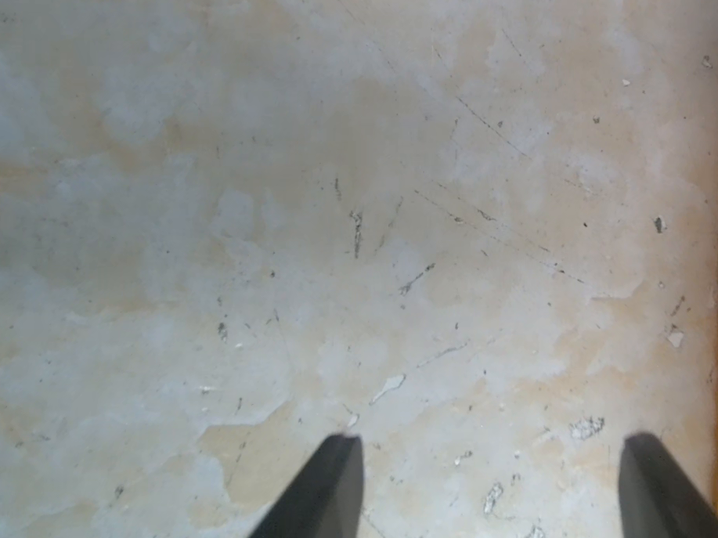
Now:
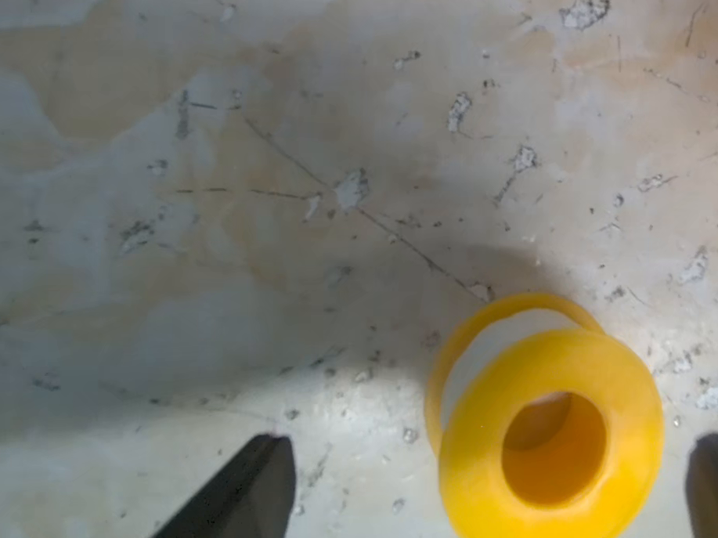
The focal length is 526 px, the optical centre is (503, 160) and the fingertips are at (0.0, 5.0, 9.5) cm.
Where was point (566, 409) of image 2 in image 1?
out of view
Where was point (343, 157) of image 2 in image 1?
[410, 529]
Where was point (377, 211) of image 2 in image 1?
out of view
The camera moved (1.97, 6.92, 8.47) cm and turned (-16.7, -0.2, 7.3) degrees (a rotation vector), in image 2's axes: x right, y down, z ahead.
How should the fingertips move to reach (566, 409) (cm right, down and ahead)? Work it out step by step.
In image 1: out of view, so can't triangulate
Estimated depth ≈ 13.8 cm
Right of the camera ≈ 1.7 cm
Down from the camera ≈ 6.1 cm
From the fingertips = (right, down, depth) - fingertips = (1.7, 6.1, 13.8) - (0.0, 5.0, 9.5) = (1.7, 1.1, 4.3) cm
Is that point where the fingertips would close? no
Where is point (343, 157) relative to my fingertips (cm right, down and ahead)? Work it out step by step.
In image 1: (410, 529)
Lens distortion: small, but non-square pixels can throw off triangulation
Estimated depth ≈ 13.3 cm
Right of the camera = (x - centre x) · depth / focal length = (343 - 503) · 13.3 / 526 = -4.0 cm
Down from the camera = (y - centre y) · depth / focal length = (157 - 160) · 13.3 / 526 = -0.1 cm
From the fingertips = (right, down, depth) - fingertips = (-4.0, -0.1, 13.3) - (0.0, 5.0, 9.5) = (-4.0, -5.1, 3.8) cm
Is that point where the fingertips would close? no
